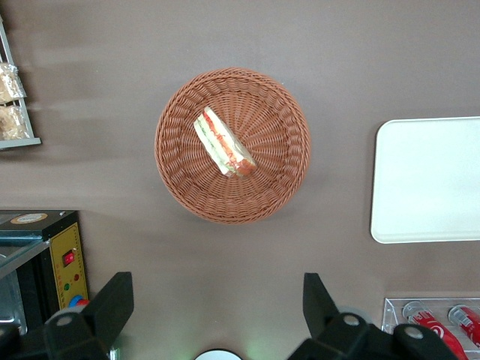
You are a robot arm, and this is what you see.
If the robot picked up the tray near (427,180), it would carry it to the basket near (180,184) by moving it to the left in the frame.
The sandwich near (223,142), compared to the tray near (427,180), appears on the left side in the image.
